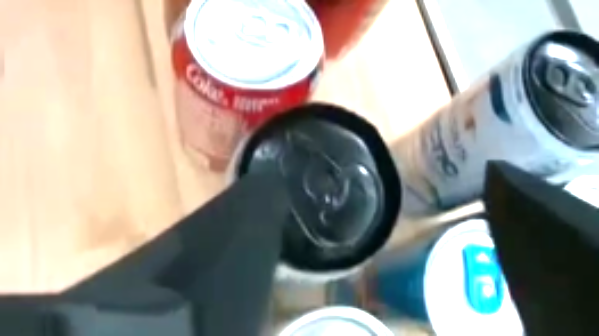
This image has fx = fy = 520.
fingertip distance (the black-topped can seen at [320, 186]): 5.7 centimetres
